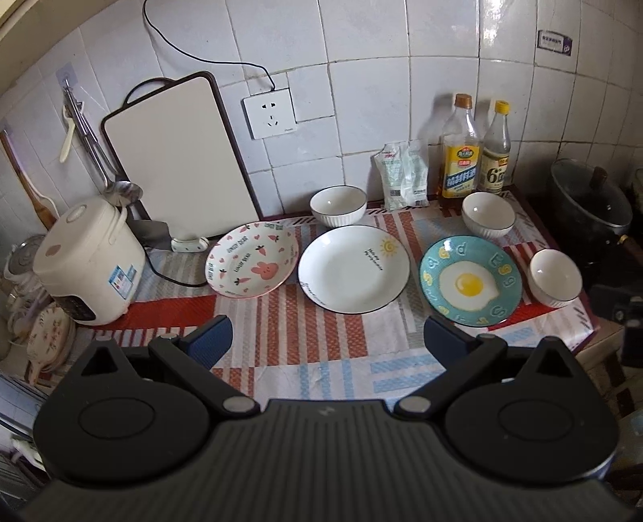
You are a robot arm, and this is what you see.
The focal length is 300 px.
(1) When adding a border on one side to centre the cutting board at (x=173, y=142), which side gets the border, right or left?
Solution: left
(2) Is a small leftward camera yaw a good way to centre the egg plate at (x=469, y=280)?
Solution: no
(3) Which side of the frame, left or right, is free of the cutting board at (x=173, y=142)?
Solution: right
